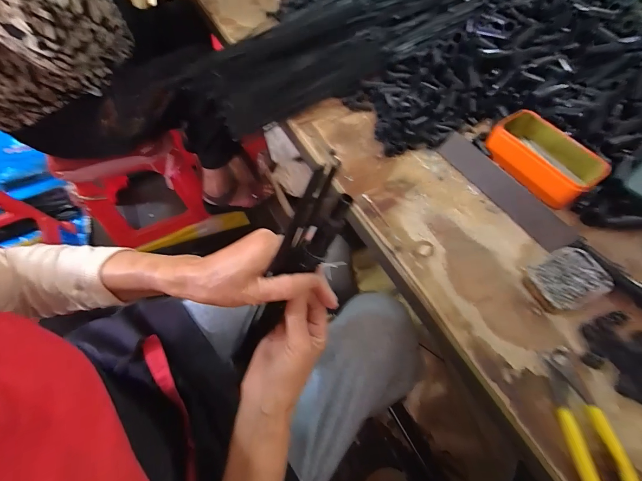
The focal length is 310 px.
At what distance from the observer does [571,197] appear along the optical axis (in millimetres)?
415

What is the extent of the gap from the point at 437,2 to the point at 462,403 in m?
0.976

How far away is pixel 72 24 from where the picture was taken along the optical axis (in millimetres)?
453

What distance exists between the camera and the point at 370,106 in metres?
0.521

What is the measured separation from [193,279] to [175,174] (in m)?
0.797

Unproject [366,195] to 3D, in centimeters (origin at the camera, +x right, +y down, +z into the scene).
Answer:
(6.6, -6.5, 44.5)

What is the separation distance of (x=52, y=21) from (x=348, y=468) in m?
1.179

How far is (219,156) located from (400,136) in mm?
624

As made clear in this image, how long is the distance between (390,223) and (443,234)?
73 mm

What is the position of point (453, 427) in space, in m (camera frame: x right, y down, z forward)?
(0.368, 0.521, 0.864)

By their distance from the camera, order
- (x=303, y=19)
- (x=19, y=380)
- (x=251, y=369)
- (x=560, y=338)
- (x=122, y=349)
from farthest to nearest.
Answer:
(x=303, y=19)
(x=122, y=349)
(x=560, y=338)
(x=251, y=369)
(x=19, y=380)

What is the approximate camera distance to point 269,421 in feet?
0.916

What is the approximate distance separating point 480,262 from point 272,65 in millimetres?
436

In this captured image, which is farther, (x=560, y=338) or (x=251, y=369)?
(x=560, y=338)

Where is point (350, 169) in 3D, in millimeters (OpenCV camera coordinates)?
(44, -107, 470)

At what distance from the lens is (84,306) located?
1.102ft

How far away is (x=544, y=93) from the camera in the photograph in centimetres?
47.6

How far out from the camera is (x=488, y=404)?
32.92 inches

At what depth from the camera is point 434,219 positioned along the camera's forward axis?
0.429m

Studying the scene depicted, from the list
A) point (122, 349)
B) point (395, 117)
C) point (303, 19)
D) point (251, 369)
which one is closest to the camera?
point (251, 369)

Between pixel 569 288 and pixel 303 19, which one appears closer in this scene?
pixel 569 288

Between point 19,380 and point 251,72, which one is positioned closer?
point 19,380

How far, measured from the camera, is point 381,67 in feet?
1.783
